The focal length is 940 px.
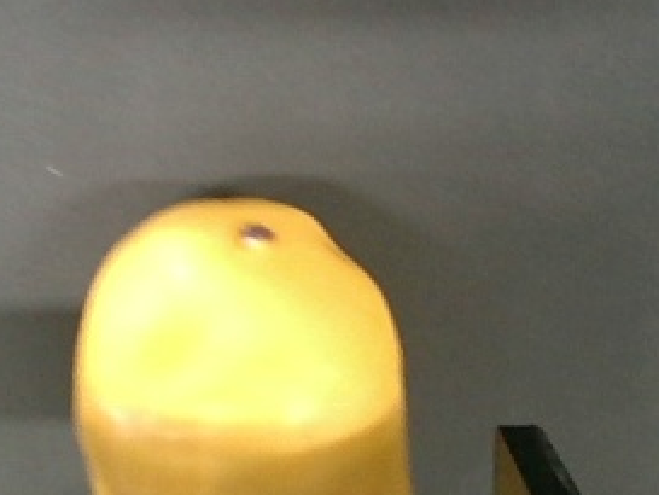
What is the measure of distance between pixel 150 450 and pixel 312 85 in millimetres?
63

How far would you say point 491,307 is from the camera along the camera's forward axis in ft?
0.590

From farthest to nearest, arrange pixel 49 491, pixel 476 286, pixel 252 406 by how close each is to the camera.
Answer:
pixel 49 491 > pixel 476 286 > pixel 252 406

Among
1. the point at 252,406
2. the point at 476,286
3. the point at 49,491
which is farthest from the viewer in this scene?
the point at 49,491

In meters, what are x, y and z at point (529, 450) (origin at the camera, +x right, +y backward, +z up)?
(0.029, -0.144, -0.030)

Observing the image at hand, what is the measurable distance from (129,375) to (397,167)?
0.057 metres

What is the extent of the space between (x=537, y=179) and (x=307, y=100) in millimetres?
43

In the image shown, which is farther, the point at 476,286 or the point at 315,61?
the point at 476,286

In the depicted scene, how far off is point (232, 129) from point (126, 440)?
0.173 ft

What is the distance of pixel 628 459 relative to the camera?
0.203 meters

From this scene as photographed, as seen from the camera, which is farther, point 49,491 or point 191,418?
point 49,491

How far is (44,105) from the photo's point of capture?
0.152 metres

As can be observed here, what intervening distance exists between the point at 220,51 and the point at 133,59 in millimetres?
14

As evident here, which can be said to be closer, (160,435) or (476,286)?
(160,435)

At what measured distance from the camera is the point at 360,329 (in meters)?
0.150

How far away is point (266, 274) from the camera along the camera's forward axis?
0.472 feet

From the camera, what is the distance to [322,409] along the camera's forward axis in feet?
0.480

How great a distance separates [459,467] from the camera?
0.201 m

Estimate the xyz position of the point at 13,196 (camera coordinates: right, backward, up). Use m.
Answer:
(-0.055, -0.161, 0.009)

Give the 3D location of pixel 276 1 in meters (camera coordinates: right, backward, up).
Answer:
(-0.008, -0.145, 0.039)

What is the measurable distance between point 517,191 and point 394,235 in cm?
2.3

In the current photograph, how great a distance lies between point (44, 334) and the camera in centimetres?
17.7

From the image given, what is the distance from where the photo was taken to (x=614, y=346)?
186mm
